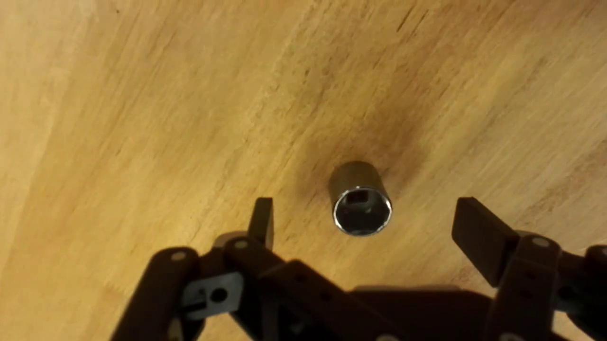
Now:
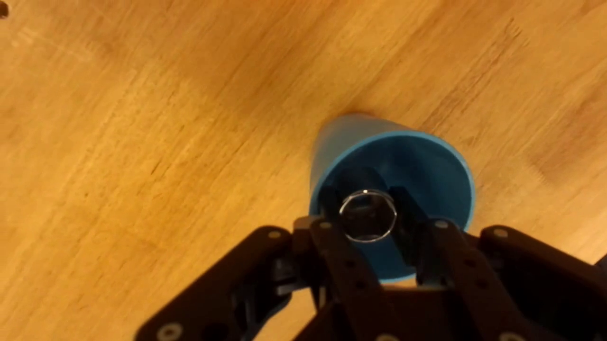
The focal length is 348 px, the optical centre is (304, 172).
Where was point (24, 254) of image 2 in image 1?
[224, 168]
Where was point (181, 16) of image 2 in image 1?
out of view
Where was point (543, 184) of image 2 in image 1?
out of view
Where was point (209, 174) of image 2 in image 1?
[484, 24]
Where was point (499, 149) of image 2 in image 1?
out of view
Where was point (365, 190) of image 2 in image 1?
moved
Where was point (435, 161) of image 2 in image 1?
moved
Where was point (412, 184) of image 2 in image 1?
moved
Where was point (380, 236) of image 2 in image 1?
moved
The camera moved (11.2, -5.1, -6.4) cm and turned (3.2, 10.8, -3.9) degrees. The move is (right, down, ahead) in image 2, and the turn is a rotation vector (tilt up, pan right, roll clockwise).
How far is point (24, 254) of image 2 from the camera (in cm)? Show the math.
Same point in image 1: (224, 168)
Lens distortion: small
Corrected for the turn = (224, 168) rotated by (-3.2, -10.8, 3.9) degrees = (151, 180)
Disparity in x = 151 − 24 = 127 px
Pixels from centre = 151 − 304 = -153 px
Depth = (focal length × move right − pixels from centre × move ahead) / disparity = (348 × 11.2 − (-153) × (-6.4)) / 127 = (3897.6 − 979.2) / 127 = 2918.4 / 127 = 23.0 cm
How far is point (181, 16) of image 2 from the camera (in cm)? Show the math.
Same point in image 1: out of view, so can't triangulate
Depth by eye ≈ 19.0 cm
